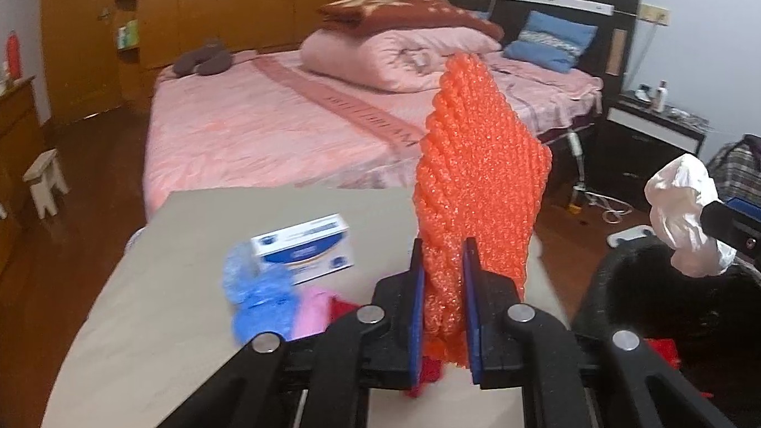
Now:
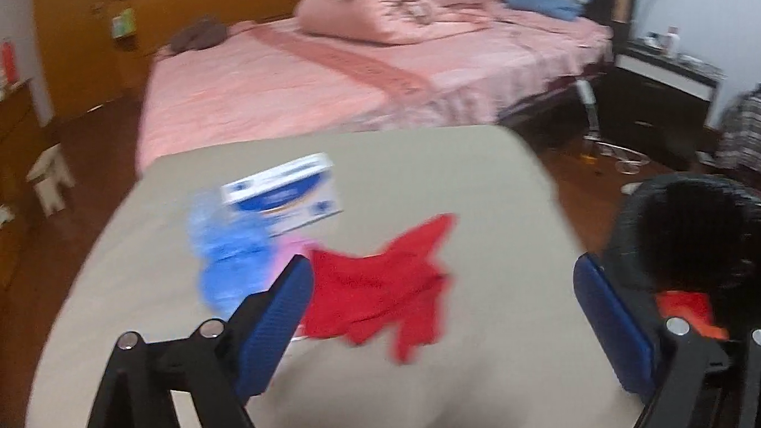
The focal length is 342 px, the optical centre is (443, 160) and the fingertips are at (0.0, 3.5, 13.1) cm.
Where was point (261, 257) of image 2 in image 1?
[289, 305]
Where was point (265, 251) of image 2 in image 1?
[293, 300]
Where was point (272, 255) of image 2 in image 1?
[299, 304]
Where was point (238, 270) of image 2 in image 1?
[269, 315]
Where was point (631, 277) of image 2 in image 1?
[604, 332]
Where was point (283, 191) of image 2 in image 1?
[306, 247]
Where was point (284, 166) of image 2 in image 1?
[306, 224]
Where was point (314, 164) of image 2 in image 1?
[332, 225]
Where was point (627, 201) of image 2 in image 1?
[605, 260]
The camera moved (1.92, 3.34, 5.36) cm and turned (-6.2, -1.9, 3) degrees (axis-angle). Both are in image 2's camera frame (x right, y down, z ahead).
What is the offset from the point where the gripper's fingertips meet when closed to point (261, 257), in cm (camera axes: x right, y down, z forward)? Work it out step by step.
Match in image 1: (289, 305)
Lens distortion: noticeable, but triangulation still works here
Corrected for the turn = (289, 305) rotated by (6.2, 1.9, -3) degrees = (315, 269)
Parallax in x = 315 - 261 = 54 px
Pixels from centre = 315 - 443 = -128 px
Depth = (focal length * move right - pixels from centre * move ahead) / parallax = (342 * 1.92 - (-128) * 5.36) / 54 = (656.64 - (-686.08)) / 54 = 1342.72 / 54 = 24.9 cm
Right of the camera ~ -15.3 cm
Down from the camera ~ 8.1 cm
Offset = (right, down, depth) - fingertips = (-15.3, 8.1, 24.9) - (0.0, 3.5, 13.1) = (-15.3, 4.6, 11.8) cm
Between the fingers? no
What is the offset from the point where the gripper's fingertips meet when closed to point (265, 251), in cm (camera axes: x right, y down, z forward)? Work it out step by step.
Match in image 1: (293, 300)
Lens distortion: noticeable, but triangulation still works here
Corrected for the turn = (293, 300) rotated by (6.2, 1.9, -3) degrees = (318, 264)
Parallax in x = 318 - 265 = 53 px
Pixels from centre = 318 - 443 = -125 px
Depth = (focal length * move right - pixels from centre * move ahead) / parallax = (342 * 1.92 - (-125) * 5.36) / 53 = (656.64 - (-670)) / 53 = 1326.64 / 53 = 25.0 cm
Right of the camera ~ -14.8 cm
Down from the camera ~ 7.7 cm
Offset = (right, down, depth) - fingertips = (-14.8, 7.7, 25.0) - (0.0, 3.5, 13.1) = (-14.8, 4.2, 11.9) cm
Between the fingers? no
